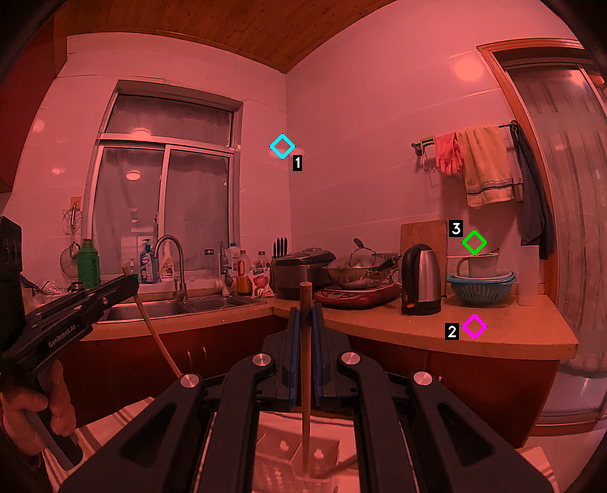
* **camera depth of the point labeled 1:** 185 centimeters.
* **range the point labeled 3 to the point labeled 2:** 53 centimeters.
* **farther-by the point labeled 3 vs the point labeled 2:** 36 centimeters.
